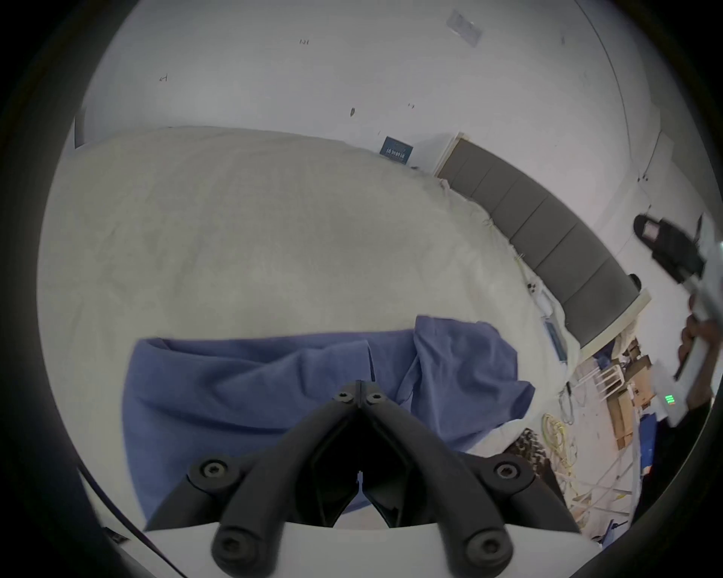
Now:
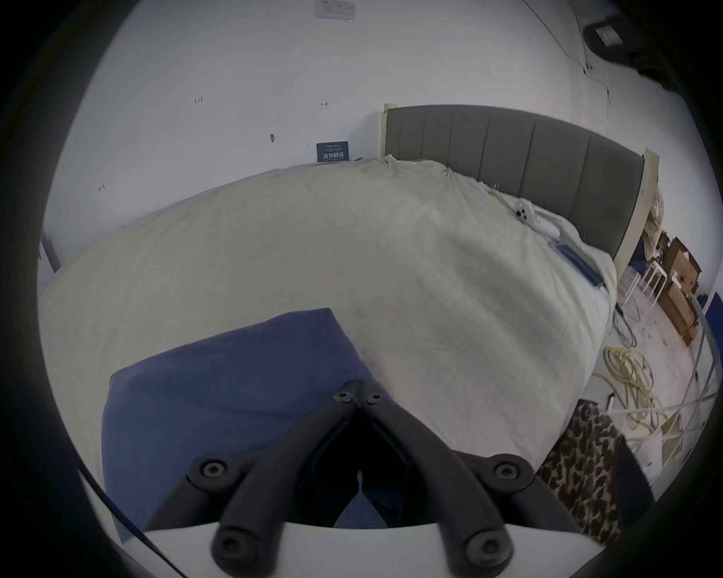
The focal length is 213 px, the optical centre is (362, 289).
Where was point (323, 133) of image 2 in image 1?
[396, 130]
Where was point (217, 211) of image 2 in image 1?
[300, 168]
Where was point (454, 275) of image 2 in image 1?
[485, 319]
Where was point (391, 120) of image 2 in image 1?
[458, 149]
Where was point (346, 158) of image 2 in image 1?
[404, 161]
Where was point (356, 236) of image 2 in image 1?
[430, 262]
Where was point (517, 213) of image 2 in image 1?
[529, 285]
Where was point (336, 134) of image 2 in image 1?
[406, 136]
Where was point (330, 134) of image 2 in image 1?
[401, 135]
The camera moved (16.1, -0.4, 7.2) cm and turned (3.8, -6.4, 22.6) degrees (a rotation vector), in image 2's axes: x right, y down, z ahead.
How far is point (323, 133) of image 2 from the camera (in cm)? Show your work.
Match in image 1: (396, 130)
Lens distortion: too large to triangulate
Depth by eye ≈ 90.1 cm
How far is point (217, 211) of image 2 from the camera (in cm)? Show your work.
Match in image 1: (300, 168)
Lens distortion: too large to triangulate
Depth by eye ≈ 43.2 cm
